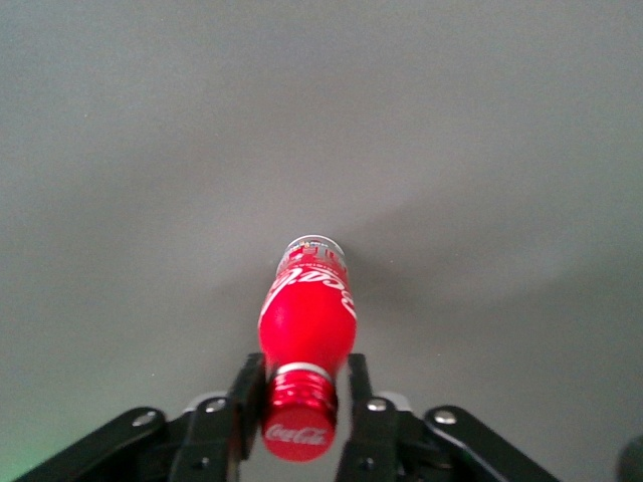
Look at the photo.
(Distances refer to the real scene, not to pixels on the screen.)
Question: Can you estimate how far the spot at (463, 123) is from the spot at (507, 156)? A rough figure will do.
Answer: 4 cm.

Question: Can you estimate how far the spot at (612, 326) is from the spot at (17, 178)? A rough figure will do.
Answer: 50 cm.

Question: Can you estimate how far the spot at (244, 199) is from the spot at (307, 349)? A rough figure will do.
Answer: 17 cm.

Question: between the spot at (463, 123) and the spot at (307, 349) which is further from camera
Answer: The spot at (463, 123).

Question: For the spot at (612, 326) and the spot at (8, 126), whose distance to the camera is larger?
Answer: The spot at (612, 326).

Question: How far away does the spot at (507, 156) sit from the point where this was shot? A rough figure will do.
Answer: 30 cm.

